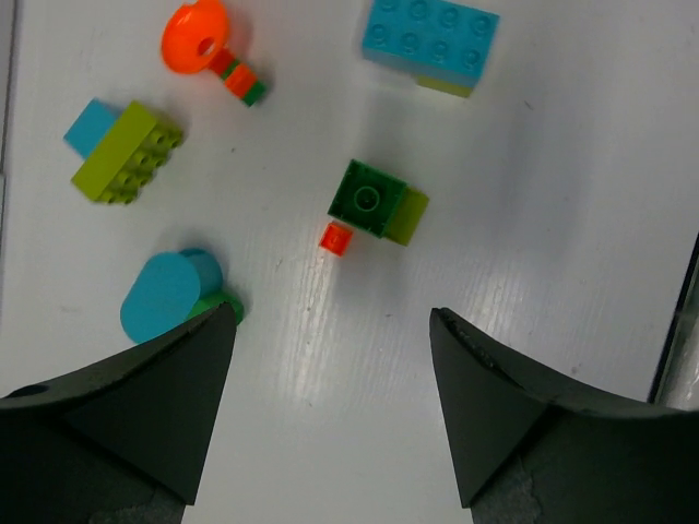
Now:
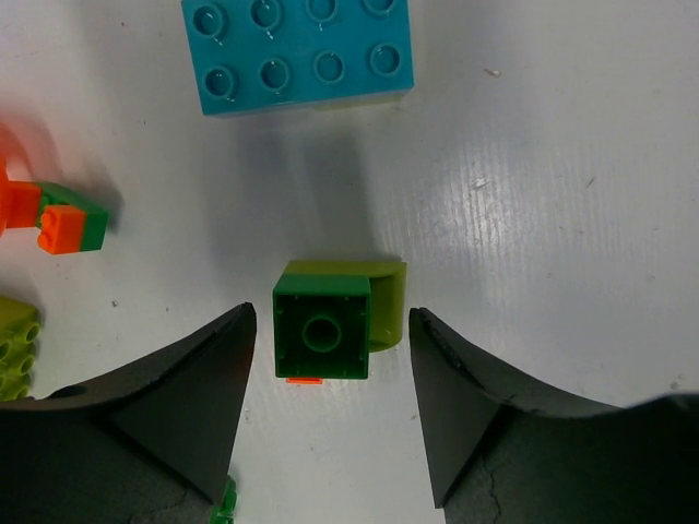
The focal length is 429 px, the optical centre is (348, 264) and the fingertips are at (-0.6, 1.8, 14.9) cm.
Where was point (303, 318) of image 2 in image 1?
[360, 184]
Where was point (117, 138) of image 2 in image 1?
[289, 52]
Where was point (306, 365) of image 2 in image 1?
[348, 214]
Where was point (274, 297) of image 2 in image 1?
[350, 160]
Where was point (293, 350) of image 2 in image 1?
[345, 201]
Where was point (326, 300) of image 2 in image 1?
[377, 178]
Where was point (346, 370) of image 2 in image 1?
[371, 228]
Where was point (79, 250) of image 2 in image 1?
[241, 99]
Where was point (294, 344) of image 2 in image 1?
[348, 197]
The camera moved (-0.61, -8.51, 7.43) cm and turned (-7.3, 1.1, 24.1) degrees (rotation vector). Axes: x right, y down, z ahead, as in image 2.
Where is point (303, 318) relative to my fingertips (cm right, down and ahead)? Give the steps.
In image 1: (360, 184)
Lens distortion: small
Without the rotation = (360, 184) rotated by (7.3, -1.1, -24.1) degrees = (306, 131)
Parallax in y = 131 − 318 = -187 px
Pixels from centre = 131 − 264 = -133 px
Depth = (focal length × move down − pixels from centre × move ahead) ÷ parallax = (429 × (-8.51) − (-133) × 7.43) ÷ (-187) = (-3650.79 − (-988.19)) ÷ (-187) = -2662.6 ÷ (-187) = 14.2 cm
Right of the camera = (x − centre x) × depth ÷ focal length = (303 − 348) × 14.2 ÷ 429 = -1.5 cm
Down from the camera = (y − centre y) × depth ÷ focal length = (318 − 264) × 14.2 ÷ 429 = 1.8 cm
Offset = (right, down, depth) − fingertips = (-1.5, 1.8, 14.2) − (-0.6, 1.8, 14.9) = (-0.9, 0.0, -0.7) cm
Would the fingertips close on that exact spot? yes
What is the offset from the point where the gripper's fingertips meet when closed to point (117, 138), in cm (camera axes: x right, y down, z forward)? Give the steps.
In image 1: (289, 52)
Lens distortion: small
Without the rotation = (289, 52) rotated by (7.3, -1.1, -24.1) degrees = (177, 29)
Parallax in y = 29 − 138 = -109 px
Pixels from centre = 29 − 264 = -235 px
Depth = (focal length × move down − pixels from centre × move ahead) ÷ parallax = (429 × (-8.51) − (-235) × 7.43) ÷ (-109) = (-3650.79 − (-1746.05)) ÷ (-109) = -1904.74 ÷ (-109) = 17.5 cm
Right of the camera ≈ -9.6 cm
Down from the camera ≈ -5.2 cm
Offset = (right, down, depth) − fingertips = (-9.6, -5.2, 17.5) − (-0.6, 1.8, 14.9) = (-9.0, -7.0, 2.6) cm
Would the fingertips close on that exact spot? no
